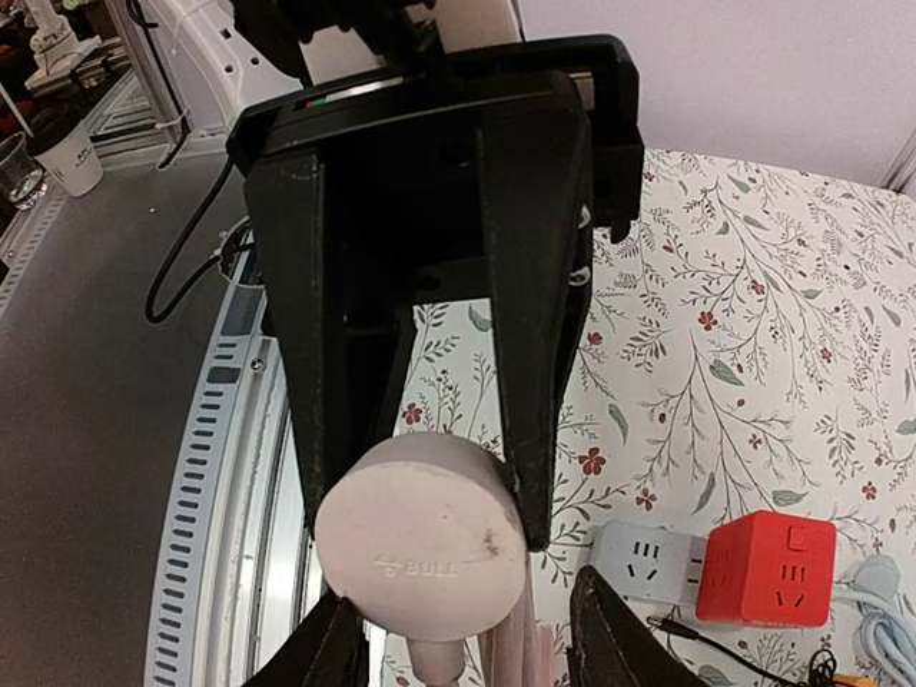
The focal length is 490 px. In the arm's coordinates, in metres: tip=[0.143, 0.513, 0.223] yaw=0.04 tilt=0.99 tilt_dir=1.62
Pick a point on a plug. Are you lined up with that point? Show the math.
Plug: at (418, 530)
Going straight down, the gripper lands at: (465, 592)
Error right in the picture: about -0.007 m
Error up in the picture: about 0.008 m
Picture right, in the arm's axes = (cos(yaw), sin(yaw)) = (cos(0.04), sin(0.04)) = (0.999, 0.040)
Picture up, in the arm's axes = (-sin(yaw), cos(yaw)) = (-0.040, 0.999)
Move = error right * picture right + error up * picture up = -0.007 * (0.999, 0.040) + 0.008 * (-0.040, 0.999) = (-0.007, 0.008) m
Target = tip + move = (0.143, 0.513) + (-0.007, 0.008) = (0.136, 0.521) m
Length of the move = sqrt((-0.007)^2 + 0.008^2) = 0.011 m
Lined up (within 0.02 m)? 0.011 < 0.02, so yes
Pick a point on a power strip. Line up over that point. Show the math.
Power strip: at (650, 564)
Going straight down, the gripper lands at: (465, 592)
Error right in the picture: about 0.110 m
Error up in the picture: about 0.017 m
Picture right, in the arm's axes = (cos(yaw), sin(yaw)) = (cos(0.04), sin(0.04)) = (0.999, 0.040)
Picture up, in the arm's axes = (-sin(yaw), cos(yaw)) = (-0.040, 0.999)
Move = error right * picture right + error up * picture up = 0.110 * (0.999, 0.040) + 0.017 * (-0.040, 0.999) = (0.109, 0.021) m
Target = tip + move = (0.143, 0.513) + (0.109, 0.021) = (0.252, 0.534) m
Length of the move = sqrt(0.109^2 + 0.021^2) = 0.111 m
Lined up to begin with (within 0.02 m)? 0.111 >= 0.02, so no
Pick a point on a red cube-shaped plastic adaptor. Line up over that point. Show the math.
Red cube-shaped plastic adaptor: at (767, 571)
Going straight down, the gripper lands at: (465, 592)
Error right in the picture: about 0.153 m
Error up in the picture: about -0.003 m
Picture right, in the arm's axes = (cos(yaw), sin(yaw)) = (cos(0.04), sin(0.04)) = (0.999, 0.040)
Picture up, in the arm's axes = (-sin(yaw), cos(yaw)) = (-0.040, 0.999)
Move = error right * picture right + error up * picture up = 0.153 * (0.999, 0.040) + (-0.003) * (-0.040, 0.999) = (0.153, 0.003) m
Target = tip + move = (0.143, 0.513) + (0.153, 0.003) = (0.296, 0.516) m
Length of the move = sqrt(0.153^2 + 0.003^2) = 0.153 m
Lined up to begin with (within 0.02 m)? 0.153 >= 0.02, so no
